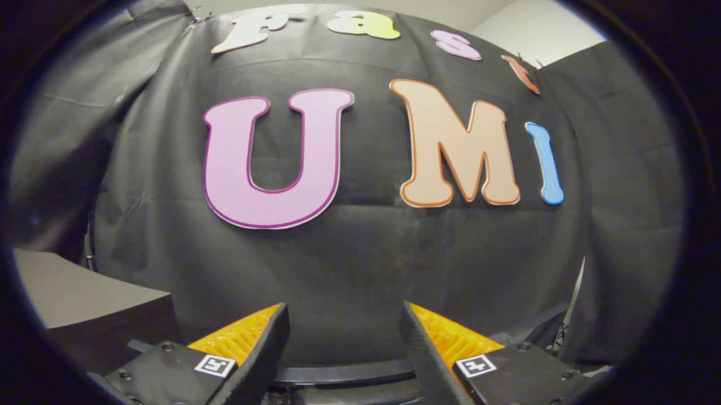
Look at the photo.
1. What's the camera's distance to the booth wall at <347, 265>?
Approximately 0.37 meters.
2. In the actual world, the booth wall at <347, 265> is how far from pixel <386, 312>?
Approximately 0.12 meters.
3. How far into the scene is pixel <323, 287>, counting from the camera?
Approximately 0.35 meters.
4. Distance of pixel <179, 293> relative to pixel <392, 338>?
Approximately 0.42 meters.
5. How far away does pixel <179, 293> sit from the point where this was shot?
Approximately 0.30 meters.
